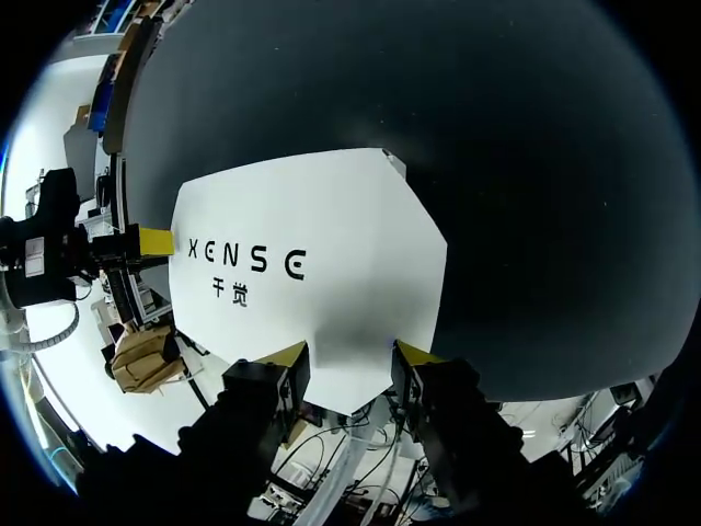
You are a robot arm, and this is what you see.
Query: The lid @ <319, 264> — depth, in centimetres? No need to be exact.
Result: Roughly 12cm.
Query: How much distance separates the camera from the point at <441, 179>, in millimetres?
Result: The point at <441, 179> sits about 126mm away.
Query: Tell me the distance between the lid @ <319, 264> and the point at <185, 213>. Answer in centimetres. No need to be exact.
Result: It comes to 16cm.
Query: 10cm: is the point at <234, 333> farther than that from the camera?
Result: Yep
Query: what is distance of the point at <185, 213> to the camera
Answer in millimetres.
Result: Close to 171mm.
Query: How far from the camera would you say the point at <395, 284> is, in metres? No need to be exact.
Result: Estimated at 0.11m.
